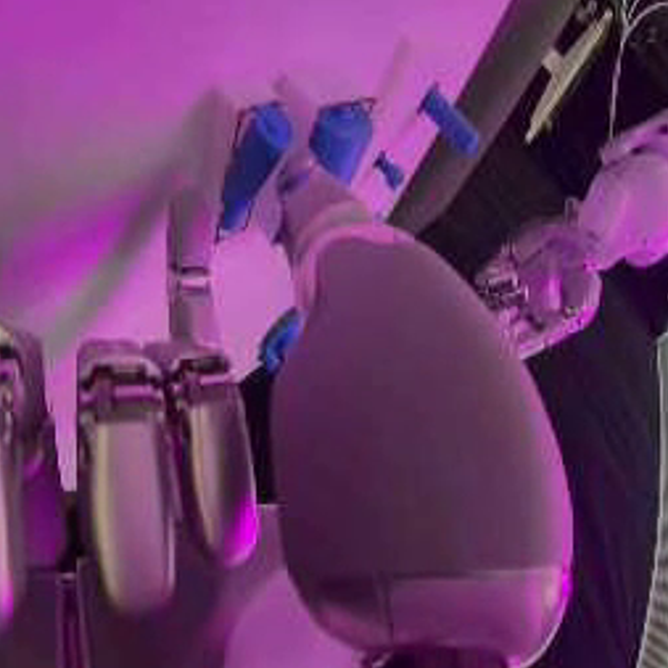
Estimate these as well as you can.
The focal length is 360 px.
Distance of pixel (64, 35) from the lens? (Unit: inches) 2in
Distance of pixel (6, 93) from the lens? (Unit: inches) 2in
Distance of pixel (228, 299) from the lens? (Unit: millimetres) 227mm
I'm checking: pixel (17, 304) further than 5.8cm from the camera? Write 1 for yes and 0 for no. 1
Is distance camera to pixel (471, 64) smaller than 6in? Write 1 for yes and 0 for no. 0
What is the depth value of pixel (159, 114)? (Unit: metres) 0.09m
